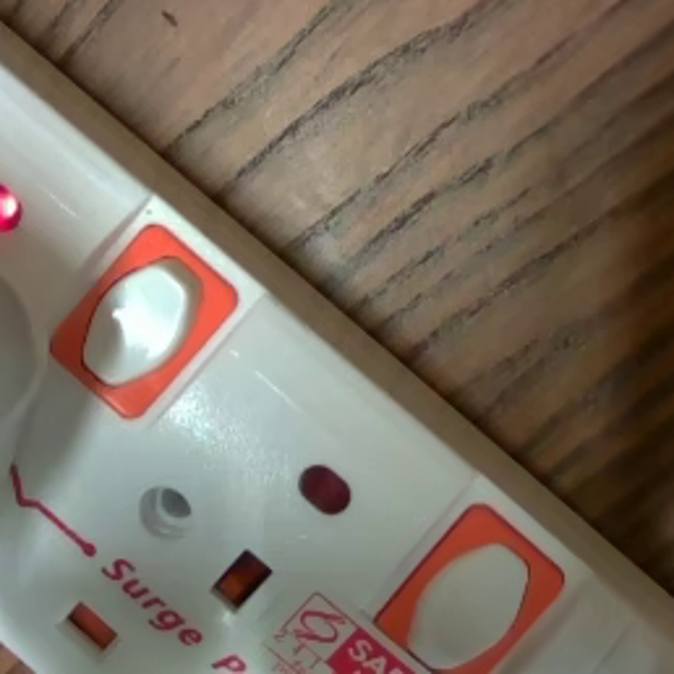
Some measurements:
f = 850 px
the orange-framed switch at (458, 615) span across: 2.0 centimetres.
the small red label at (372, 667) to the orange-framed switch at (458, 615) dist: 1.3 centimetres.
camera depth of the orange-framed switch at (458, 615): 10.6 centimetres.
